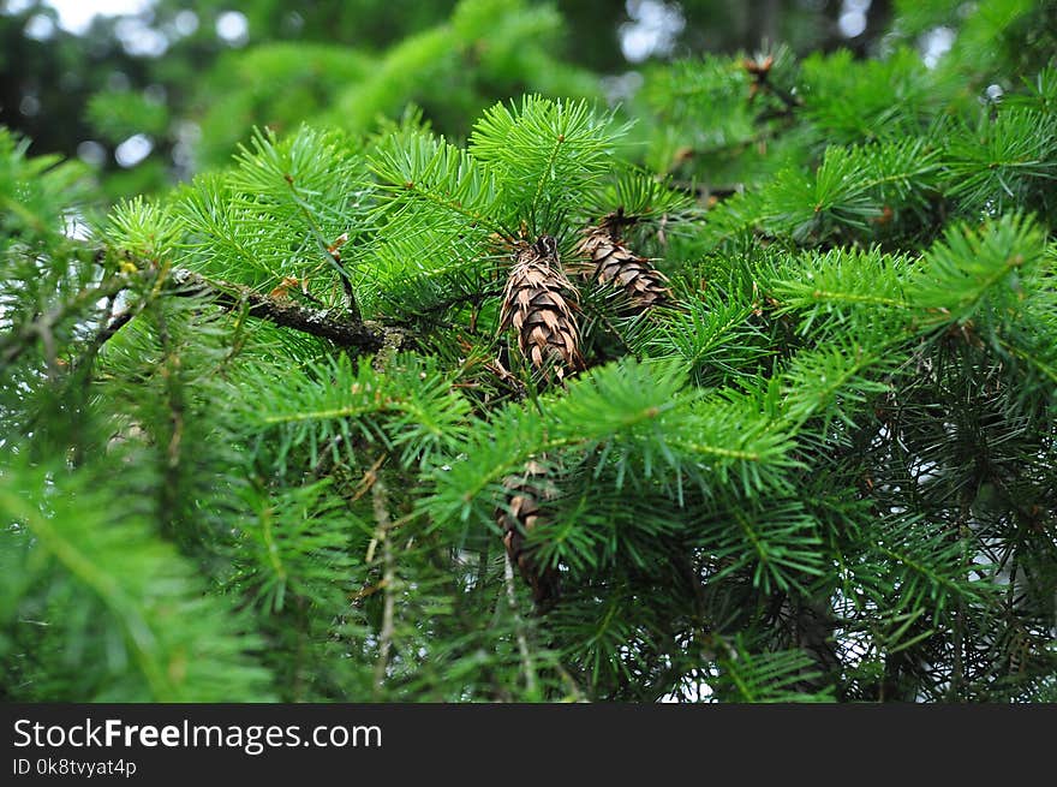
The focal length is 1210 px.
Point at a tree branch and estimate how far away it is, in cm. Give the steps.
Location: (282, 312)
Edge pixels: (172, 276), (381, 341)
Size in the image = sqrt((381 - 172)**2 + (341 - 276)**2) = 219 px
True size ~ 10.1 cm
Distance = focal length * true size / size in the image = 1210 * 10.1 / 219 = 55.8 cm
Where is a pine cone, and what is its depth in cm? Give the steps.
Location: (543, 310)
Edge pixels: (529, 246), (559, 380)
Size in the image = sqrt((559 - 529)**2 + (380 - 246)**2) = 137 px
True size ~ 6.3 cm
Distance = focal length * true size / size in the image = 1210 * 6.3 / 137 = 55.6 cm
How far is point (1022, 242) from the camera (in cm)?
48.1
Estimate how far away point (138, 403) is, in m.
0.496
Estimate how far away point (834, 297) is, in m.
0.533
